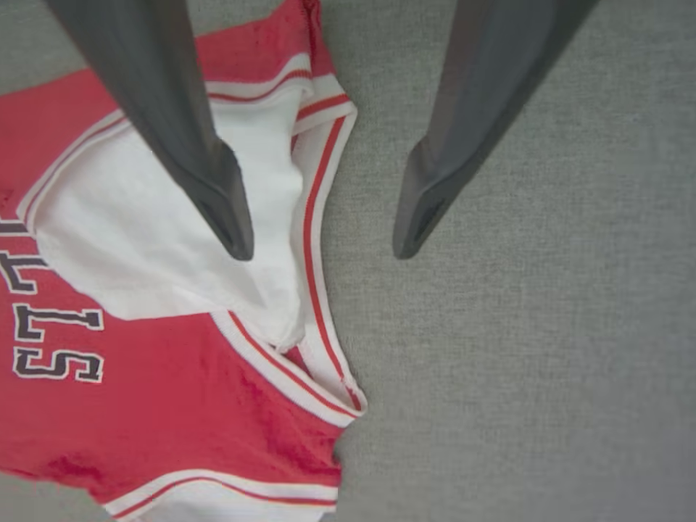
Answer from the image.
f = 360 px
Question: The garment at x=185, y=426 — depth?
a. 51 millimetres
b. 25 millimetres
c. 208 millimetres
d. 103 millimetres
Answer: c

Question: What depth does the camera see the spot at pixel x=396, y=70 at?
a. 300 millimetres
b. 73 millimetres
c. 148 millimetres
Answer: c

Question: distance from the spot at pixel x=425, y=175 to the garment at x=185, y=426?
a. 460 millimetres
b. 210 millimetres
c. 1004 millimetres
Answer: b

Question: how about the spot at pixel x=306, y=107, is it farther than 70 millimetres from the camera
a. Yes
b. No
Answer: a

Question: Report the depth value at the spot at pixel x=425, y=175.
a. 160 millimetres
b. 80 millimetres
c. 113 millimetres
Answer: b

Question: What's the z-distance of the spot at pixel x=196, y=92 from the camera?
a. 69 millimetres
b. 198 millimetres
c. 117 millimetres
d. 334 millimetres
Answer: a

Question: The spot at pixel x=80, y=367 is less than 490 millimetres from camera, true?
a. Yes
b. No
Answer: a

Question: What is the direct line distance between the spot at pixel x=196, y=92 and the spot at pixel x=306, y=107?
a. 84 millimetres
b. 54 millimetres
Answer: a

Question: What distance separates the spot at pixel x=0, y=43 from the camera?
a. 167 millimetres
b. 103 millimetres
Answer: a

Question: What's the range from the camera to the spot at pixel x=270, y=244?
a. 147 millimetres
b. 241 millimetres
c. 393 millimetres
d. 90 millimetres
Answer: a

